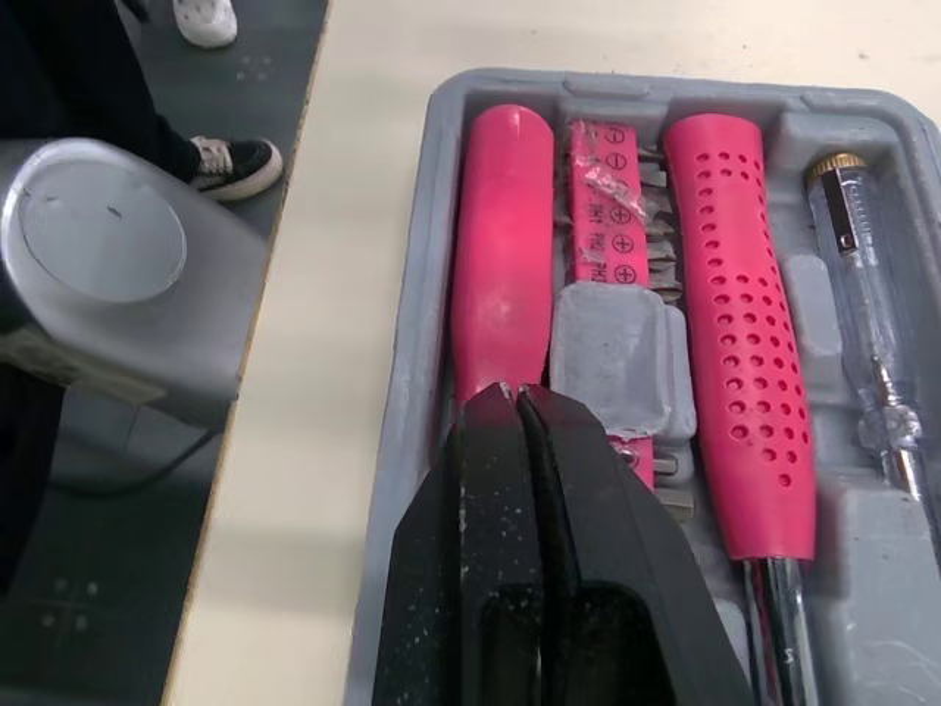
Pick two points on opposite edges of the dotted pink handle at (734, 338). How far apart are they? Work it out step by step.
Actual size ≈ 2.0 cm
Edge pixels: (692, 344), (791, 332)
Apparent size = √((791 - 692)² + (344 - 332)²) = 100 px
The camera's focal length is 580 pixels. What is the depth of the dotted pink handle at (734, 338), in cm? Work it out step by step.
Depth = focal length · actual size / apparent size = 580 · 2.0 / 100 = 11.6 cm
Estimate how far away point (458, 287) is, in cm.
11.8
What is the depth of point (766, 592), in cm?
10.1
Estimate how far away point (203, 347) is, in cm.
24.0
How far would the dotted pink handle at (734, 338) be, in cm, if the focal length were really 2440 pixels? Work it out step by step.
Depth = focal length · actual size / apparent size = 2440 · 2.0 / 100 = 48.8 cm
